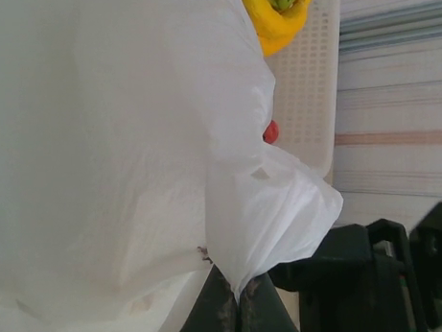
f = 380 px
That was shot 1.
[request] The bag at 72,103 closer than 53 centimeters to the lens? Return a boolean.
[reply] true
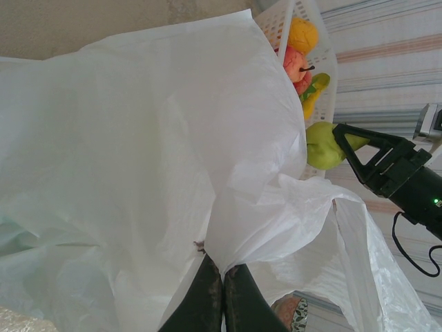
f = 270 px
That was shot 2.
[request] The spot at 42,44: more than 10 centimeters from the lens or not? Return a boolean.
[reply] true
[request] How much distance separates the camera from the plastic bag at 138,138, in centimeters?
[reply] 28 centimeters
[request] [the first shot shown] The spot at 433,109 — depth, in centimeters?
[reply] 75 centimeters
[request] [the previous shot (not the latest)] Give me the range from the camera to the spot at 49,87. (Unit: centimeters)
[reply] 25 centimeters
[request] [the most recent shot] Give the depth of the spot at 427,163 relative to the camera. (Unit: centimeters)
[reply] 30 centimeters
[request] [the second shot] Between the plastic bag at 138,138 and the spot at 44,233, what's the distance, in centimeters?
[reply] 12 centimeters
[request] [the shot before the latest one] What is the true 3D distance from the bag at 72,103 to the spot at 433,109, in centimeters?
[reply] 74 centimeters
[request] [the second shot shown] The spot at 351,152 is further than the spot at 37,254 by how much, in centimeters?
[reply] 12 centimeters
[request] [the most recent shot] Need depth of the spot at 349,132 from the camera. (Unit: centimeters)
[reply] 33 centimeters
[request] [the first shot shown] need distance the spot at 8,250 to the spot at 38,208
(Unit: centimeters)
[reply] 3 centimeters
